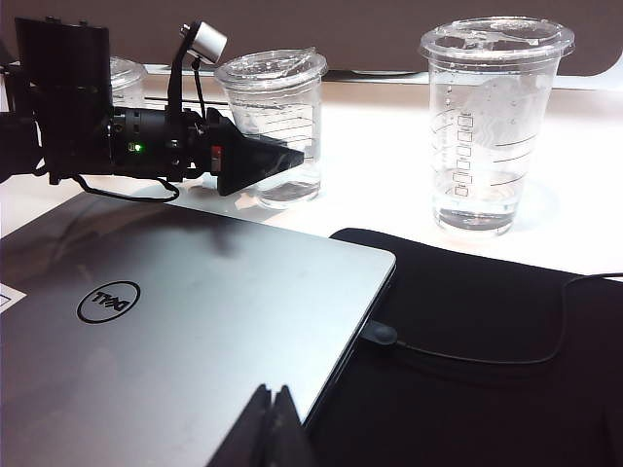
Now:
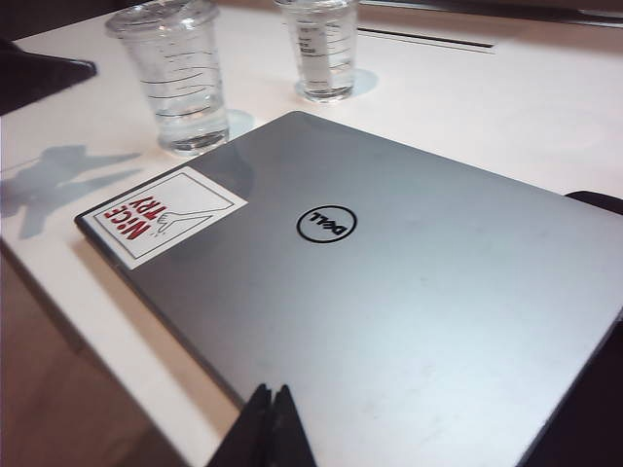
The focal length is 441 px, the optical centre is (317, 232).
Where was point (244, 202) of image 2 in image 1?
[23, 295]
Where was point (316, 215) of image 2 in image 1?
[100, 294]
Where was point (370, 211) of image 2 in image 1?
[157, 282]
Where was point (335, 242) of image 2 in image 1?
[114, 319]
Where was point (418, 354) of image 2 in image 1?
[182, 413]
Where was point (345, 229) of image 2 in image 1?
[127, 303]
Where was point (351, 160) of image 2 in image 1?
[143, 232]
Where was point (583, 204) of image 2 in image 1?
[336, 243]
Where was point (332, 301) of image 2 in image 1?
[105, 380]
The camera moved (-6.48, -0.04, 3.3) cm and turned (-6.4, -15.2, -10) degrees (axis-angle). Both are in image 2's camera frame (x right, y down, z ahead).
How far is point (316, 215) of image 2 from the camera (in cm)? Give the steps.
Same point in image 1: (100, 294)
Lens distortion: small
Without the rotation = (100, 294) rotated by (6.4, 15.2, 10) degrees = (229, 216)
Shift in x = 229 - 316 = -87 px
Pixels from centre = 229 - 317 = -88 px
Depth = (focal length * move right - pixels from centre * move ahead) / shift = (441 * (-6.48) - (-88) * 3.3) / (-87) = (-2857.68 - (-290.4)) / (-87) = -2567.28 / (-87) = 29.5 cm
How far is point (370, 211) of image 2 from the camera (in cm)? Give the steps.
Same point in image 1: (157, 282)
Lens distortion: small
Without the rotation = (157, 282) rotated by (6.4, 15.2, 10) degrees = (279, 214)
Shift in x = 279 - 370 = -91 px
Pixels from centre = 279 - 317 = -38 px
Depth = (focal length * move right - pixels from centre * move ahead) / shift = (441 * (-6.48) - (-38) * 3.3) / (-91) = (-2857.68 - (-125.4)) / (-91) = -2732.28 / (-91) = 30.0 cm
